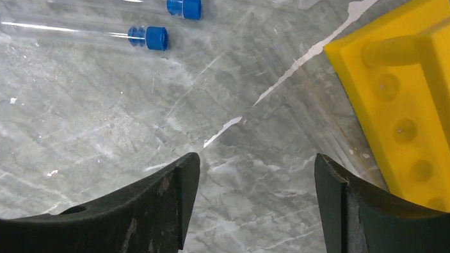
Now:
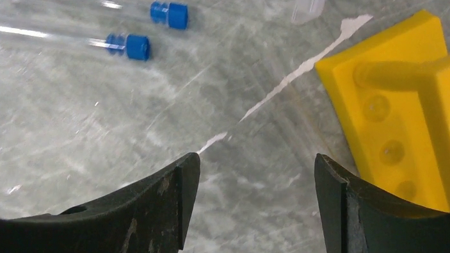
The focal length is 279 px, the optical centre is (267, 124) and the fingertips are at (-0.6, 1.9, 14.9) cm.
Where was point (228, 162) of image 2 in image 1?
[244, 145]
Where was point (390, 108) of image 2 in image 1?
[400, 86]
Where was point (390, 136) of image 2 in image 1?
[401, 114]
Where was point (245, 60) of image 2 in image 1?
[256, 46]
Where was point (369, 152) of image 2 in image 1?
[381, 132]
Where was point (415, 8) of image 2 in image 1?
out of view
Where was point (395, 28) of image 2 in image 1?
[402, 7]
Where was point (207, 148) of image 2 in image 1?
[223, 132]
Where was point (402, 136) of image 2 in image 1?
[413, 114]
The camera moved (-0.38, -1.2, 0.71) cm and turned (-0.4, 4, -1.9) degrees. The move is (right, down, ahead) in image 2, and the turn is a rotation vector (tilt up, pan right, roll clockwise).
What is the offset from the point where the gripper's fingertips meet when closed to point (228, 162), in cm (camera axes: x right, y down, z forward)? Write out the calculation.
In image 1: (244, 145)
Lens distortion: small
Without the rotation = (244, 145) rotated by (0.4, -4, 1.9) degrees = (224, 142)
Shift in y = 142 - 162 = -20 px
Pixels from centre = 142 - 124 = 18 px
Depth = (focal length * move down - pixels from centre * move ahead) / shift = (279 * (-1.2) - 18 * 0.71) / (-20) = (-334.8 - 12.78) / (-20) = -347.58 / (-20) = 17.4 cm
Right of the camera = (x - centre x) * depth / focal length = (228 - 267) * 17.4 / 279 = -2.4 cm
Down from the camera = (y - centre y) * depth / focal length = (162 - 124) * 17.4 / 279 = 2.4 cm
Offset = (right, down, depth) - fingertips = (-2.4, 2.4, 17.4) - (-0.6, 1.9, 14.9) = (-1.8, 0.5, 2.5) cm
Would closing now pinch that exact spot? no
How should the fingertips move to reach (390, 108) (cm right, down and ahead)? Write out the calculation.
In image 1: (400, 86)
Lens distortion: small
Without the rotation = (400, 86) rotated by (0.4, -4, 1.9) degrees = (378, 89)
Shift in y = 89 - 108 = -19 px
Pixels from centre = 89 - 124 = -35 px
Depth = (focal length * move down - pixels from centre * move ahead) / shift = (279 * (-1.2) - (-35) * 0.71) / (-19) = (-334.8 - (-24.85)) / (-19) = -309.95 / (-19) = 16.3 cm
Right of the camera = (x - centre x) * depth / focal length = (390 - 267) * 16.3 / 279 = 7.2 cm
Down from the camera = (y - centre y) * depth / focal length = (108 - 124) * 16.3 / 279 = -0.9 cm
Offset = (right, down, depth) - fingertips = (7.2, -0.9, 16.3) - (-0.6, 1.9, 14.9) = (7.8, -2.8, 1.4) cm
Would closing now pinch that exact spot? no
